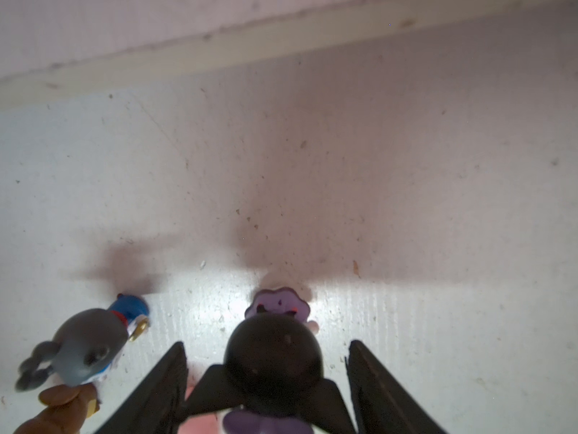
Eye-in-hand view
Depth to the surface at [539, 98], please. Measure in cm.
Roughly 11.1 cm from the viewpoint.

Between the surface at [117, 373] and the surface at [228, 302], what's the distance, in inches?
About 3.5 in apart.

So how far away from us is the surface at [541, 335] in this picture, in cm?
The camera is 13.3 cm from the surface at [541, 335].

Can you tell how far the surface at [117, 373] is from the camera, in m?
Roughly 0.144 m.

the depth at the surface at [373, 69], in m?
Roughly 0.108 m from the viewpoint.

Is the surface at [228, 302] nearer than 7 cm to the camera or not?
No.

